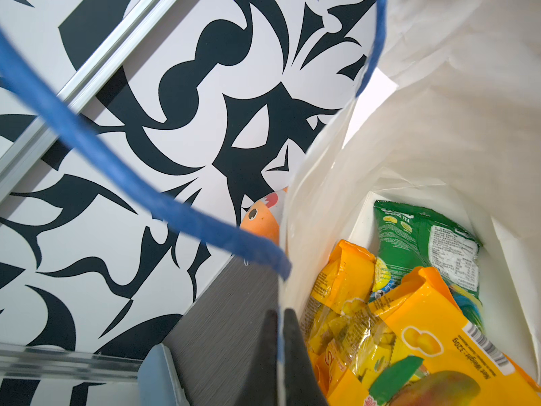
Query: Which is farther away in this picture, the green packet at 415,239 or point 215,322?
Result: point 215,322
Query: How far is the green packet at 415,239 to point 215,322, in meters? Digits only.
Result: 0.421
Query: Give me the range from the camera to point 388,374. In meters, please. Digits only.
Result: 0.171
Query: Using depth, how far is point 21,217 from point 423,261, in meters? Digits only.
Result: 0.574
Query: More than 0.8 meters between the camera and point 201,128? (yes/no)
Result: no
